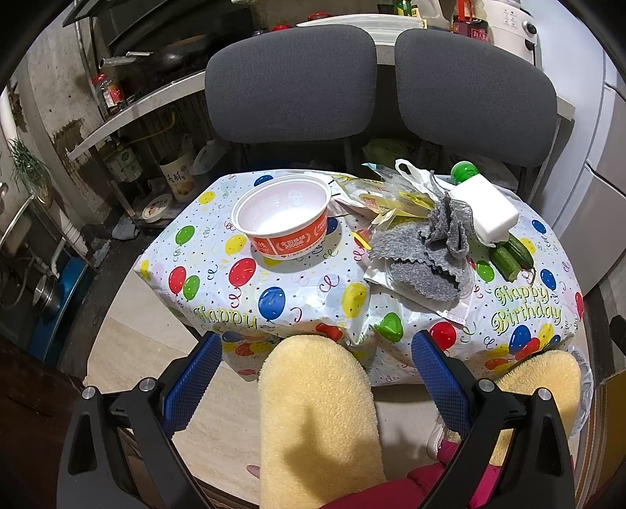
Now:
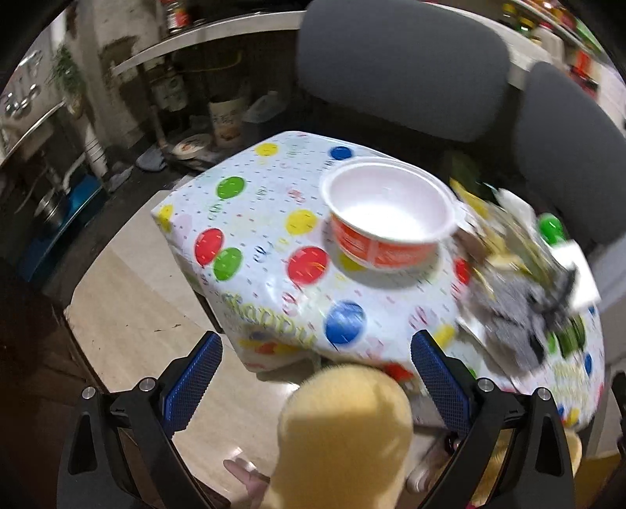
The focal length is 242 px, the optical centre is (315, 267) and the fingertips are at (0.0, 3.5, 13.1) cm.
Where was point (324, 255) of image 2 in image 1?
[252, 261]
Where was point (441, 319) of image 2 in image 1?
[347, 280]
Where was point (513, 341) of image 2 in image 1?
[412, 277]
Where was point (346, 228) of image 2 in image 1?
[254, 237]
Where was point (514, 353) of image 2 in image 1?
[415, 287]
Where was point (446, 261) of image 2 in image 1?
[348, 235]
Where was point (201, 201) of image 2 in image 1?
[166, 250]
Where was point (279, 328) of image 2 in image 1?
[231, 319]
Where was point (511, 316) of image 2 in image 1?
[404, 258]
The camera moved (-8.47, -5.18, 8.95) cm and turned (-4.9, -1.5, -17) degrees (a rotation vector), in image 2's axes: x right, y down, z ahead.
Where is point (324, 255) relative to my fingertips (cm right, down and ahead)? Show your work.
Match in image 1: (252, 261)
Lens distortion: small
Without the rotation = (252, 261) rotated by (4.9, 1.5, 17) degrees = (266, 223)
Shift in x = 266 - 324 = -58 px
Pixels from centre = 266 - 315 = -49 px
Depth = (focal length · move right - pixels from centre · move ahead) / shift = (242 · (-8.47) - (-49) · 8.95) / (-58) = (-2049.74 - (-438.55)) / (-58) = -1611.19 / (-58) = 27.8 cm
Right of the camera = (x - centre x) · depth / focal length = (324 - 315) · 27.8 / 242 = 1.0 cm
Down from the camera = (y - centre y) · depth / focal length = (255 - 267) · 27.8 / 242 = -1.4 cm
Offset = (right, down, depth) - fingertips = (1.0, -1.4, 27.8) - (0.0, 3.5, 13.1) = (1.0, -4.9, 14.7) cm
Would closing now pinch that exact spot? no
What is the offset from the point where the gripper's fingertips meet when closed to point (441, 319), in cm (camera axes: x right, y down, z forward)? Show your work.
Match in image 1: (347, 280)
Lens distortion: too large to triangulate
Estimated depth ≈ 22.2 cm
Right of the camera ≈ 13.0 cm
Down from the camera ≈ 5.4 cm
Offset = (right, down, depth) - fingertips = (13.0, 5.4, 22.2) - (0.0, 3.5, 13.1) = (13.0, 1.9, 9.1) cm
Would closing now pinch that exact spot? no
